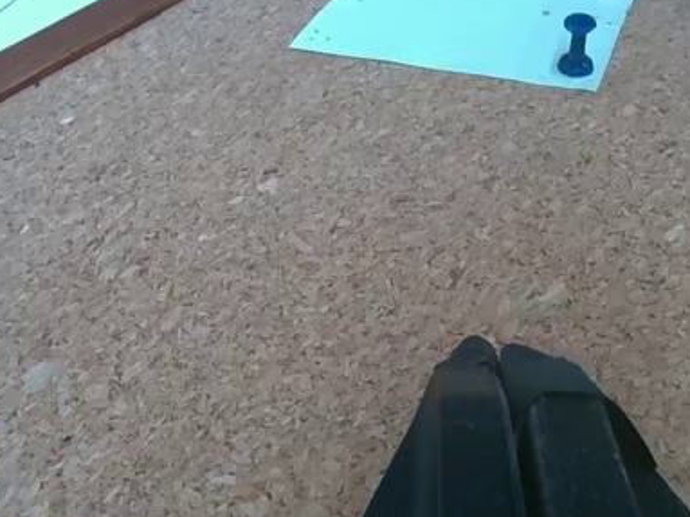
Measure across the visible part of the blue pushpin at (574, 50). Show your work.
Actual span ~ 1.3 cm
Opposite edges: (574, 76), (576, 13)
Apparent span = sqrt((576 - 574)**2 + (76 - 13)**2) = 63 px
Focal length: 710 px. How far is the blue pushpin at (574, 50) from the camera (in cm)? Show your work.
Distance = focal length * actual span / apparent span = 710 * 1.3 / 63 = 14.7 cm
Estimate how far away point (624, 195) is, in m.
0.13
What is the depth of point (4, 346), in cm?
12.0
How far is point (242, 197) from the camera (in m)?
0.14
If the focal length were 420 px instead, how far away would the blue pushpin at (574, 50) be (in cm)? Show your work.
Distance = focal length * actual span / apparent span = 420 * 1.3 / 63 = 8.7 cm
